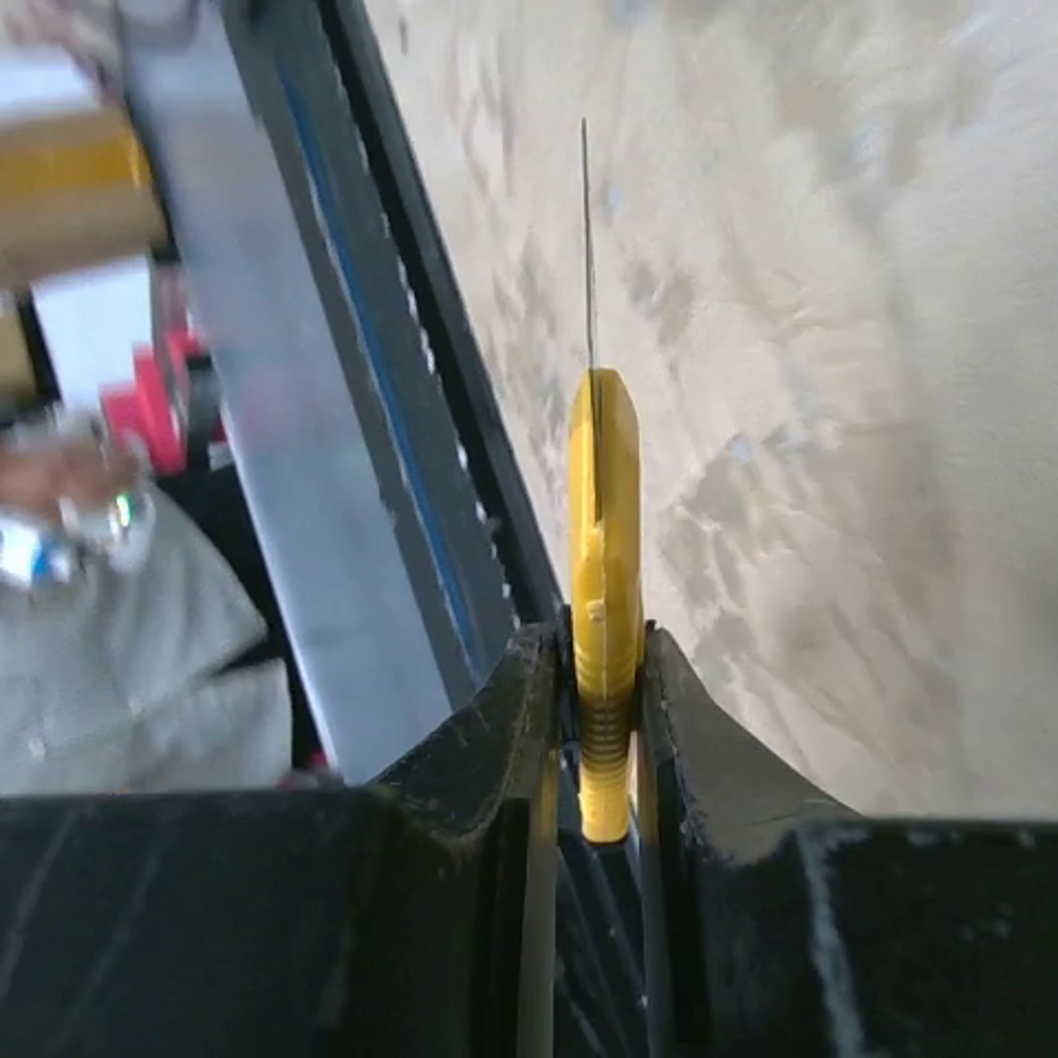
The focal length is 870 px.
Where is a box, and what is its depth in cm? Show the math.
Location: (9, 203)
Edges: (20, 119), (30, 282)
Apparent span = √((30 - 20)² + (282 - 119)²) = 163 px
Physical span ≈ 13.9 cm
Depth = focal length × physical span / apparent span = 870 × 13.9 / 163 = 74.2 cm
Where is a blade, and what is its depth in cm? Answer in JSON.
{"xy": [583, 159], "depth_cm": 23.2}
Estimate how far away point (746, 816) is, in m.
0.072
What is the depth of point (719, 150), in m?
0.188
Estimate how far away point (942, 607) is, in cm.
16.8
